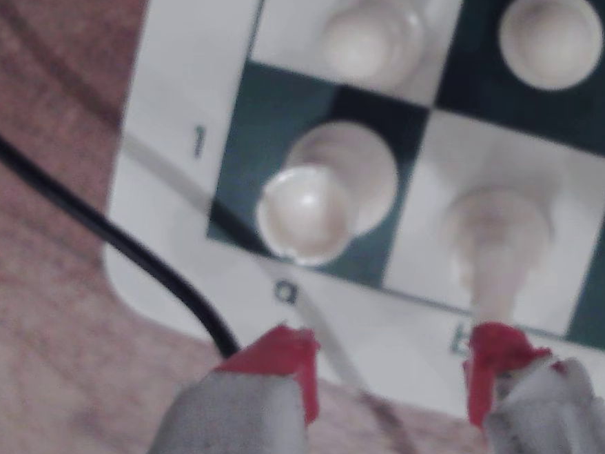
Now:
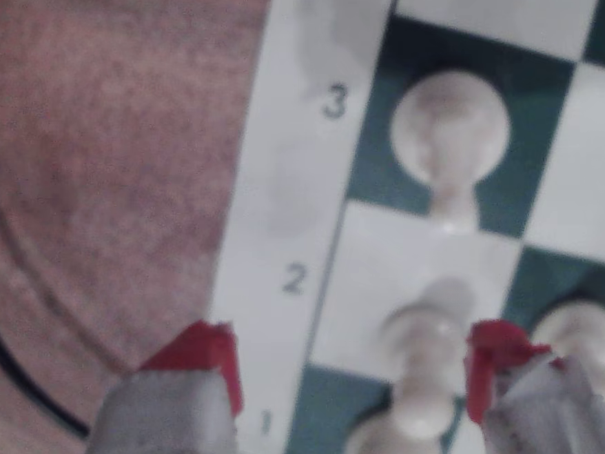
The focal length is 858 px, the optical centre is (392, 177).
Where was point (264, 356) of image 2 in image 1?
[202, 57]
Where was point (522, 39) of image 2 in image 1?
out of view
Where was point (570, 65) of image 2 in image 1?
out of view
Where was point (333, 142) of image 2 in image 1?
out of view
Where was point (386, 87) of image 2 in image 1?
out of view
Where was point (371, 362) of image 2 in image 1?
[317, 61]
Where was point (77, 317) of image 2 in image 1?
[22, 30]
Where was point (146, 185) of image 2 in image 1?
out of view
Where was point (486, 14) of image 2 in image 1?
out of view
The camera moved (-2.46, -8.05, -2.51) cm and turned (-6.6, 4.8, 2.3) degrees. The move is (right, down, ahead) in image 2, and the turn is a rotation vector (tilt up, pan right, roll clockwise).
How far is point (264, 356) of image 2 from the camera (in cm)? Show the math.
In image 1: (202, 57)
Lens distortion: too large to triangulate
Estimated depth ≈ 18.3 cm
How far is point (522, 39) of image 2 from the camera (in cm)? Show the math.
In image 1: out of view, so can't triangulate
Estimated depth ≈ 16.0 cm
